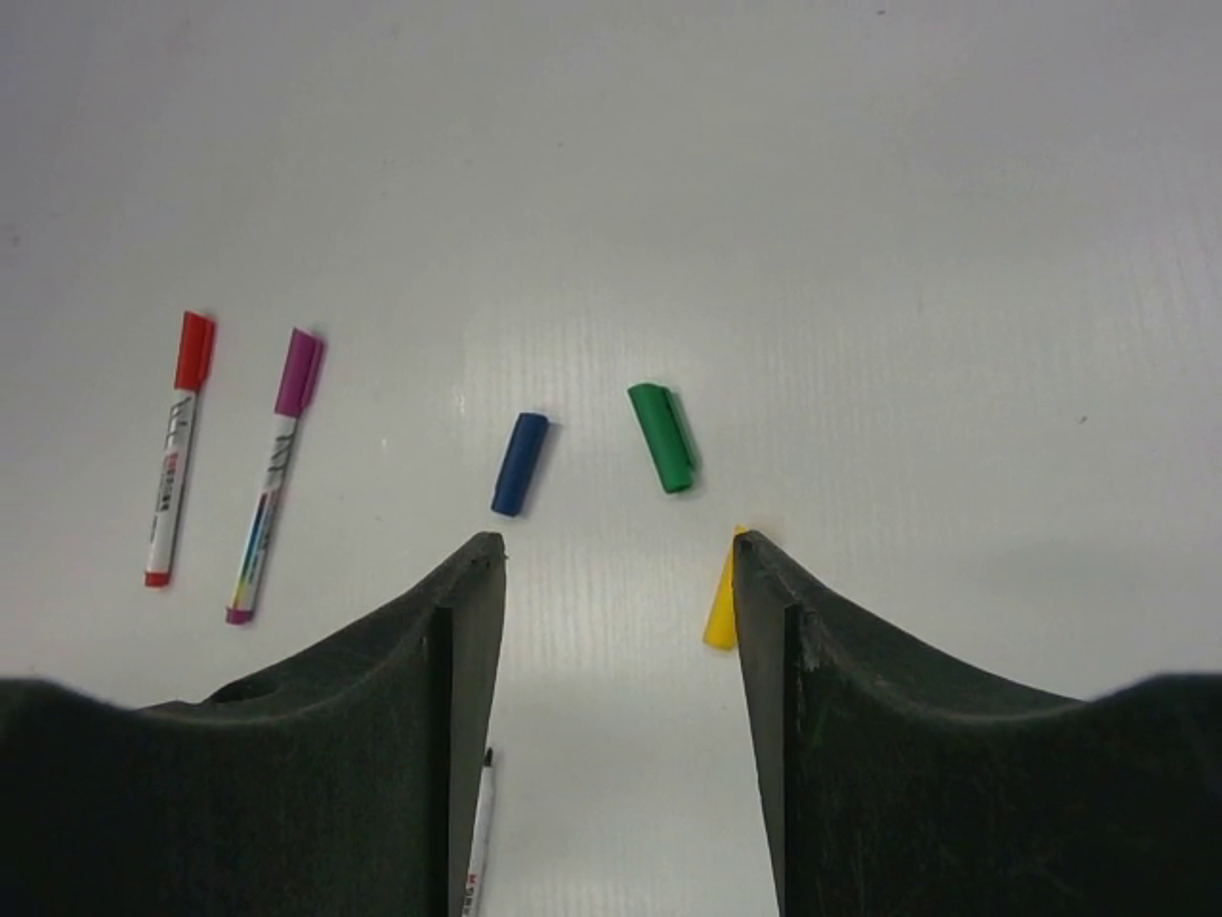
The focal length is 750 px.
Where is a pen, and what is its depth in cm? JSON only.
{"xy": [298, 381], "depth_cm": 35.1}
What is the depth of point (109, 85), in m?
0.47
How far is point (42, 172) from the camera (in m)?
0.48
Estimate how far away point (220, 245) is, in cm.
39.8
